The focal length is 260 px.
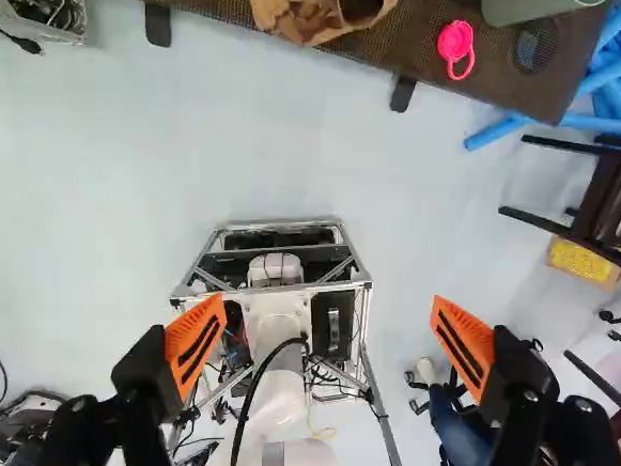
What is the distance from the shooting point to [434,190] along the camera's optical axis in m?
1.228

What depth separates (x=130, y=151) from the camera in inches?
41.63

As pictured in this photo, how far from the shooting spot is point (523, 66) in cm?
44.9

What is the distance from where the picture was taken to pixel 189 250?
1.252 m

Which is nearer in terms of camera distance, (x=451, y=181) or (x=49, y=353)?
(x=451, y=181)

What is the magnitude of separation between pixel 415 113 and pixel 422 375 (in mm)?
1700

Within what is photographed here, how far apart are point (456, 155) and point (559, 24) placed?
0.785 metres

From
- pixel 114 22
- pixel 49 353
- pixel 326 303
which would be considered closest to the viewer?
pixel 326 303

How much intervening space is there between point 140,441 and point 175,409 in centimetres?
3.5

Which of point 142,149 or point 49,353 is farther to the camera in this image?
point 49,353

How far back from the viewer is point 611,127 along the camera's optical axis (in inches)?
37.99

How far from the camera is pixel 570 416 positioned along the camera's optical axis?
8.6cm

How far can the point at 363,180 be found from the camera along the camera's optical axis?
1180 mm

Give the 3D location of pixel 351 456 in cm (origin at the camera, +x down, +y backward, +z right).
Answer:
(202.7, -216.1, 36.7)

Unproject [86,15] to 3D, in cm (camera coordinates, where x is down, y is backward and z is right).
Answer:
(-66.6, -82.4, -68.6)

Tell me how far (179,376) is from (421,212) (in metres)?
1.323

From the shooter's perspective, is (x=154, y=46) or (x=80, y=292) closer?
(x=154, y=46)

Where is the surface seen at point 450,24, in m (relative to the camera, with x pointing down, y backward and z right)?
(-0.339, -0.407, 0.227)

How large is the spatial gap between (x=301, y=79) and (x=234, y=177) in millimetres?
471

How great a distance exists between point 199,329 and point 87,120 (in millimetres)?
1238

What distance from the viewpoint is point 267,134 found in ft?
3.510

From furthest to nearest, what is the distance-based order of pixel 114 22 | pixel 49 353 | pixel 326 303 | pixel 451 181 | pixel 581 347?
1. pixel 581 347
2. pixel 49 353
3. pixel 451 181
4. pixel 114 22
5. pixel 326 303

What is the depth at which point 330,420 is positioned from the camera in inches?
75.04
